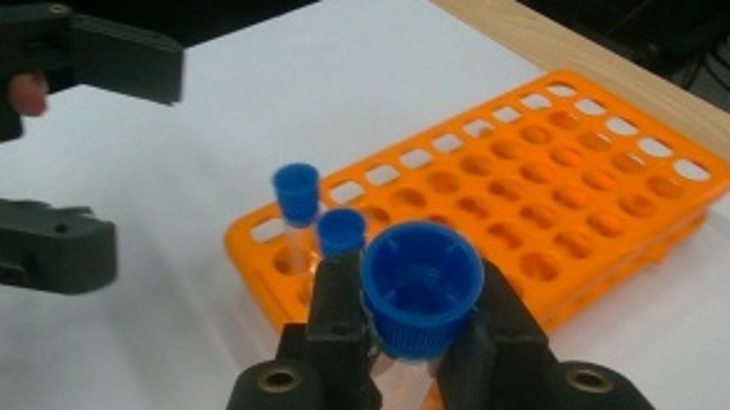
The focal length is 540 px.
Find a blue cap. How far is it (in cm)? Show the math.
Position in the image: (420, 264)
Endpoints: (423, 222), (423, 359)
Size in pixels = 359 - 222 = 137 px
Physical size ≈ 2.2 cm
Depth = focal length · physical size / size in pixels = 540 · 2.2 / 137 = 8.7 cm
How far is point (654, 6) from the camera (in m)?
1.32
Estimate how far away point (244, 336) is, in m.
0.28
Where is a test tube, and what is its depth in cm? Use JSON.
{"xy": [296, 177], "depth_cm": 18.5}
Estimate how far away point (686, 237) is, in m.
0.30
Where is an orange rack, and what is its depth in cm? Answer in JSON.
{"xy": [574, 187], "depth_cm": 27.3}
